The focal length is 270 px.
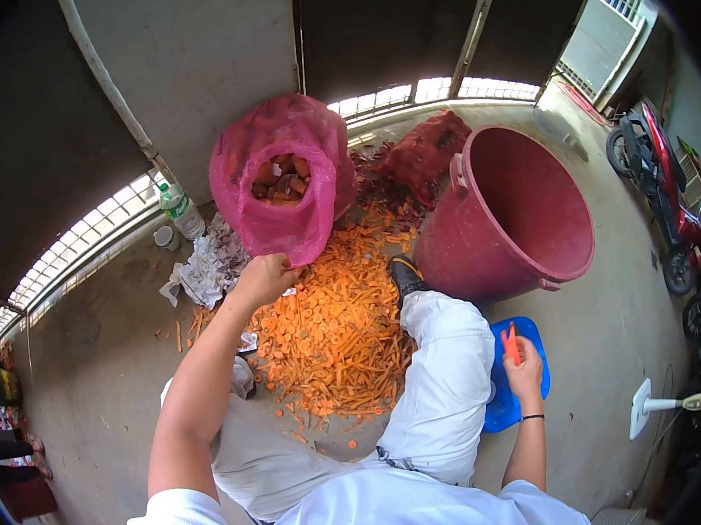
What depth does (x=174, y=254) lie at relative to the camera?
927 mm

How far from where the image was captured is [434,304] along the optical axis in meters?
0.479

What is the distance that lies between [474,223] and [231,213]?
0.615 meters

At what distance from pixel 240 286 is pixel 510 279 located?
22.27 inches

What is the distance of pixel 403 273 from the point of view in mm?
890

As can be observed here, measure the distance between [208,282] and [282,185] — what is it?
40.7cm

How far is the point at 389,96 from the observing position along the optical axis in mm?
1142

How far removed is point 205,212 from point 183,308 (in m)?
0.414

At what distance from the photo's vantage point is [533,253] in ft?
2.451

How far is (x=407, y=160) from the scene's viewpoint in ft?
3.341

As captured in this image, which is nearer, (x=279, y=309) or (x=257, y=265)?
(x=257, y=265)

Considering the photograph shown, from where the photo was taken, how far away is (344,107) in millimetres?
1083

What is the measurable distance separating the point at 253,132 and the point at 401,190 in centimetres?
64.9

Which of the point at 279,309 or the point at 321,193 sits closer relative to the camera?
the point at 321,193

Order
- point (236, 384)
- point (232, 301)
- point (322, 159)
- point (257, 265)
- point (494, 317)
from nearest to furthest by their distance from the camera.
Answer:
1. point (232, 301)
2. point (257, 265)
3. point (236, 384)
4. point (322, 159)
5. point (494, 317)

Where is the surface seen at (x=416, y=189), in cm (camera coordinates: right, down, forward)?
(26.5, -29.0, 103.0)

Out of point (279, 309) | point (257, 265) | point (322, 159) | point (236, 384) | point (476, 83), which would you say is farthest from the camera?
point (476, 83)

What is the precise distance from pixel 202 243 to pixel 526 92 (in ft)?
8.273

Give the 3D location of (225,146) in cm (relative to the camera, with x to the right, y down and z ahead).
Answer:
(-34.5, -32.9, 64.7)

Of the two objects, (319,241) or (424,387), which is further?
(319,241)

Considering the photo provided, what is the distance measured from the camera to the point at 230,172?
0.657 metres

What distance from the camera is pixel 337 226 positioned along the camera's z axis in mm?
1020

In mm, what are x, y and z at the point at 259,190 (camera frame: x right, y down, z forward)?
(-252, -203, 703)
